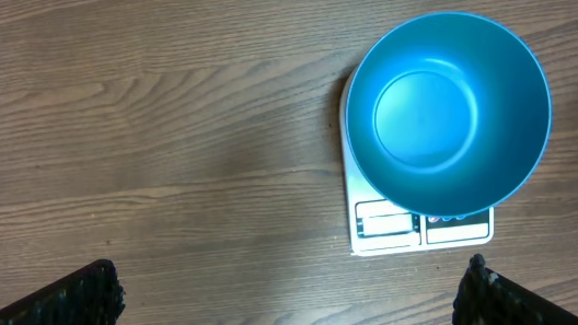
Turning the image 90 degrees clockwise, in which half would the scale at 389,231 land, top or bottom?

Bottom.

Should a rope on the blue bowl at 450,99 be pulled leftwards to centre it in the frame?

Yes.

